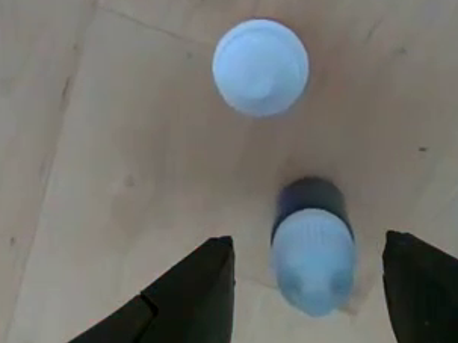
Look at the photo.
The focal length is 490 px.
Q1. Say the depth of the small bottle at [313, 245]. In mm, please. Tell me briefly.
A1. Estimated at 104 mm.

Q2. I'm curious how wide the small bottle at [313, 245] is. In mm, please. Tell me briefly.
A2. Roughly 18 mm.

